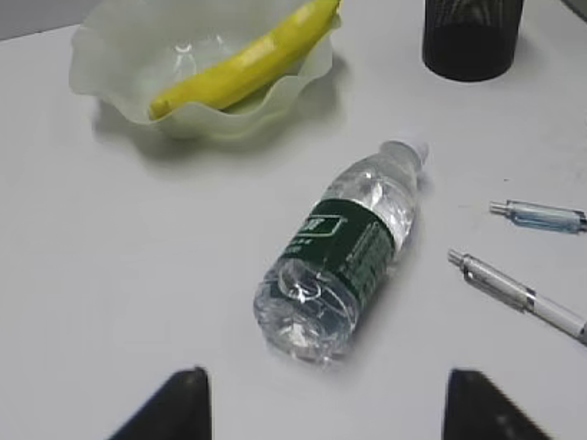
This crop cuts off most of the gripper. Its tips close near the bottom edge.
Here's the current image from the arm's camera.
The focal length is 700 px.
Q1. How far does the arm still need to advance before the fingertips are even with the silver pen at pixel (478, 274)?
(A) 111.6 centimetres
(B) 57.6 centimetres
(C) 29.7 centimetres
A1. (C) 29.7 centimetres

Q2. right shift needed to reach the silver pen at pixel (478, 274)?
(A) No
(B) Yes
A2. (B) Yes

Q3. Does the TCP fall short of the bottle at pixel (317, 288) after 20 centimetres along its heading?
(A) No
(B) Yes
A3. (B) Yes

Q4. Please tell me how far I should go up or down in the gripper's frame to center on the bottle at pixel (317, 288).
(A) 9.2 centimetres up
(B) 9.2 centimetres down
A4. (B) 9.2 centimetres down

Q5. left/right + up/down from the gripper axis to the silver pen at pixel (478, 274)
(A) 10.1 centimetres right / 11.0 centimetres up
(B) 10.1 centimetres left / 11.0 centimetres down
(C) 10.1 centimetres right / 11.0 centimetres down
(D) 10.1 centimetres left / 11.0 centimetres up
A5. (C) 10.1 centimetres right / 11.0 centimetres down

